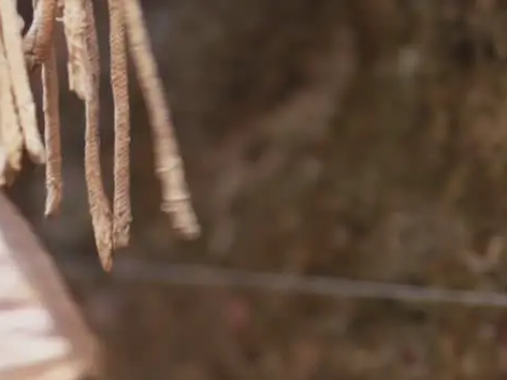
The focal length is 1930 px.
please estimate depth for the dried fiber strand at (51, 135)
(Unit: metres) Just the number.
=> 0.272
